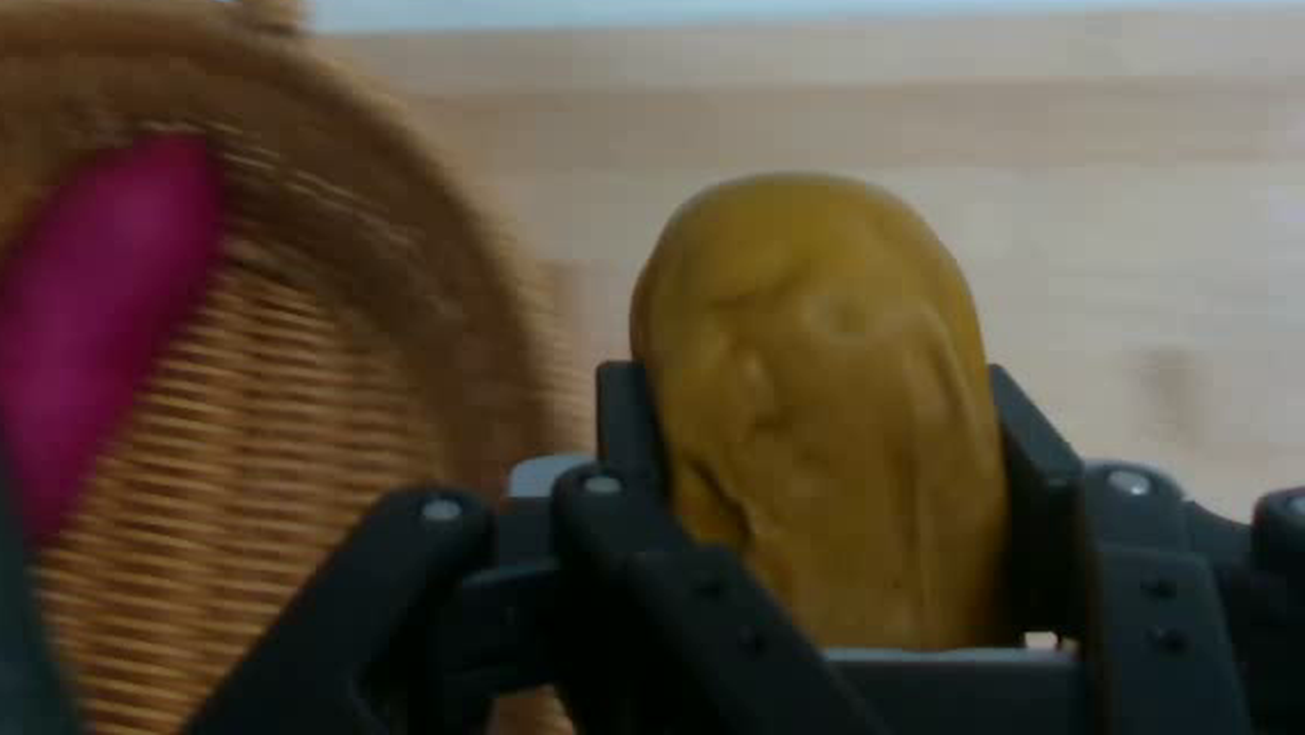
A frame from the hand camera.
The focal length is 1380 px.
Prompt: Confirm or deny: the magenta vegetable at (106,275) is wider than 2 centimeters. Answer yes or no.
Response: yes

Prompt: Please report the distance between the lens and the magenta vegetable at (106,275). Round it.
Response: 35 centimeters

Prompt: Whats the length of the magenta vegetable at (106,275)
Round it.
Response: 9 centimeters

